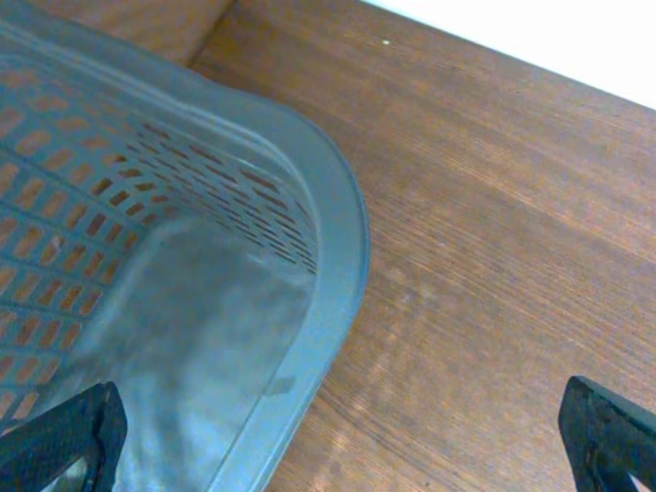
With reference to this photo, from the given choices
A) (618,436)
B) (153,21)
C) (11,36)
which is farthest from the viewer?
(153,21)

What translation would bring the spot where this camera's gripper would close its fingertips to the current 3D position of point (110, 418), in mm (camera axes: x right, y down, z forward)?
(-48, 2, -3)

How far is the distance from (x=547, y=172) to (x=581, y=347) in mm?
174

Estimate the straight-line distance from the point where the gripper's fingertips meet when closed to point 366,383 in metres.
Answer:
0.34

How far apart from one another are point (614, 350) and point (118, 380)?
0.48 meters

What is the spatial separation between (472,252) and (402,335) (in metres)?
0.11

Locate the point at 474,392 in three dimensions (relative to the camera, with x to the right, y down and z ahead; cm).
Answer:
(13.4, 13.4, 39.8)

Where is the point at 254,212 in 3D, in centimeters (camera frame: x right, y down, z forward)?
(-5.3, -2.4, 32.8)

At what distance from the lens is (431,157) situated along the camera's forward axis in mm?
470

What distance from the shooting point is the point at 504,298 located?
1.362ft

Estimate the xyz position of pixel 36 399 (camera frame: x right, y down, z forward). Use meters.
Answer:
(-0.296, 0.156, 0.459)

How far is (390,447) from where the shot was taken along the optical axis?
1.316 ft

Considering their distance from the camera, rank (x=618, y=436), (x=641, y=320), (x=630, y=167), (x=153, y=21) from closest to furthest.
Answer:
(x=618, y=436) < (x=641, y=320) < (x=630, y=167) < (x=153, y=21)

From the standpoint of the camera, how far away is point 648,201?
16.21 inches

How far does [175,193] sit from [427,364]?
288 millimetres

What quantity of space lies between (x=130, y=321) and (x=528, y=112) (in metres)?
0.47

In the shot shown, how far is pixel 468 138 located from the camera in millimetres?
467

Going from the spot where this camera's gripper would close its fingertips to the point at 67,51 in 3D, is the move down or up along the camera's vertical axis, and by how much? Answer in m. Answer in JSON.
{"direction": "up", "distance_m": 0.125}

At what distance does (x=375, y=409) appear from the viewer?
16.24 inches

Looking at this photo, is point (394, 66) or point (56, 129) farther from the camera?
point (394, 66)

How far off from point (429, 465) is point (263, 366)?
17.7 cm

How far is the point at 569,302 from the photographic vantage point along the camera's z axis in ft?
1.32

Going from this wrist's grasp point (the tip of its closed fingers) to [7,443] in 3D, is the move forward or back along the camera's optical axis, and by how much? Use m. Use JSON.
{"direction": "back", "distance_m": 0.025}

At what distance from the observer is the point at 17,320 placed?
1.299ft

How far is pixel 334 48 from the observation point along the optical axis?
0.53 m

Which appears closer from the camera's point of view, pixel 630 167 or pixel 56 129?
pixel 56 129

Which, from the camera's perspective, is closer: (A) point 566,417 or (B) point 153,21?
(A) point 566,417
